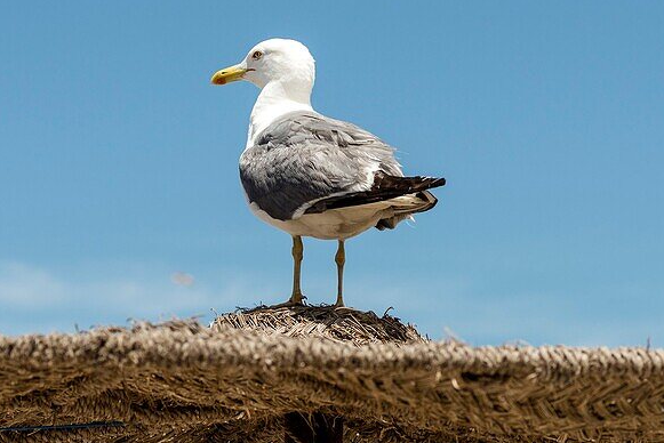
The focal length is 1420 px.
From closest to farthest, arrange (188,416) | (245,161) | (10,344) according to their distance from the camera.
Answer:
1. (10,344)
2. (188,416)
3. (245,161)

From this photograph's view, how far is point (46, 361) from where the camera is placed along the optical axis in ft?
7.46

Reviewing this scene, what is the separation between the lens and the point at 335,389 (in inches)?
96.4

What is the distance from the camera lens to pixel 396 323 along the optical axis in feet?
9.99

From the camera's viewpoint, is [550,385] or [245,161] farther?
[245,161]

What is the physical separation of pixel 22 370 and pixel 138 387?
23 centimetres

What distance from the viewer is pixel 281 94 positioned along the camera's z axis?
353 centimetres

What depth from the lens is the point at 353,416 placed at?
289cm

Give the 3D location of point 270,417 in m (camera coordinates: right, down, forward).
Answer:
(-0.13, 0.42, 3.02)

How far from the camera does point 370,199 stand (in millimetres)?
2969

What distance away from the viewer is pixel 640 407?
248cm

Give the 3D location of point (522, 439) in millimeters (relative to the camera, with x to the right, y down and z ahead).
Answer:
(400, 456, 2969)

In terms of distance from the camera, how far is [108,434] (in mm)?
2968

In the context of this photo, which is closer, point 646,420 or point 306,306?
point 646,420

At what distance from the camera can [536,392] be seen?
2.41 m

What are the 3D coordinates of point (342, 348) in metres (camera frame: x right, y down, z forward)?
(0.02, 0.21, 2.34)

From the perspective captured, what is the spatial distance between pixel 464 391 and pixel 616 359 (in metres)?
0.26

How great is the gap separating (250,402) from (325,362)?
30cm

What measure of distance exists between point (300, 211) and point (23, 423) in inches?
28.7

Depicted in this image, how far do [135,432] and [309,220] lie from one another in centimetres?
59

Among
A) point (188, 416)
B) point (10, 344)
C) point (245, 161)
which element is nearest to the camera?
point (10, 344)

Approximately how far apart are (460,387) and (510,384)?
0.08 m

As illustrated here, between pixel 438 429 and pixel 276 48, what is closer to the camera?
pixel 438 429
